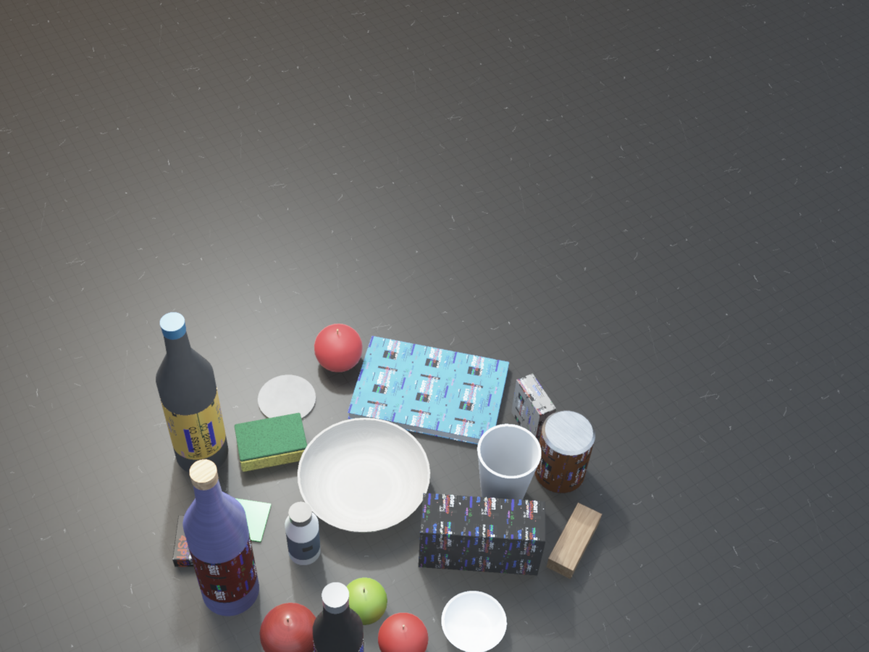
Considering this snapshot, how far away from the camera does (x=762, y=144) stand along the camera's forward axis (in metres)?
2.10

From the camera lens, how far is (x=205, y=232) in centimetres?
190.1

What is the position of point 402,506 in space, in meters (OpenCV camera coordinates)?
(-0.045, 0.253, 1.571)

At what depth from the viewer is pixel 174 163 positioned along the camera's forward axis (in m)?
2.00

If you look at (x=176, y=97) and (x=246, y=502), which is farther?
(x=176, y=97)

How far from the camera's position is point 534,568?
150.8cm

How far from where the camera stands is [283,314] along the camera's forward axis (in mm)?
1796

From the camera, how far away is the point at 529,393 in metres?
1.61

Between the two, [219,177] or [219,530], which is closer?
[219,530]

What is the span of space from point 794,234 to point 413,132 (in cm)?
70.8

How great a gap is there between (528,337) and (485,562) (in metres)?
0.42

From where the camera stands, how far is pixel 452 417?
1.66 metres

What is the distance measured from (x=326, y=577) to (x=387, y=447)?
215mm

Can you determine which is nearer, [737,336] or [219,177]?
[737,336]

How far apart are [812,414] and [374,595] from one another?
74.0 cm

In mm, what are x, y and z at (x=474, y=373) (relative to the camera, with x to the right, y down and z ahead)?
(62, 73, 1715)

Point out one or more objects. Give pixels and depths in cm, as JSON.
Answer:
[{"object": "bowl", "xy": [363, 474], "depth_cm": 161.0}, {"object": "bottle", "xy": [219, 545], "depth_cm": 132.6}]

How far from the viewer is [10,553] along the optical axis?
151.6 cm
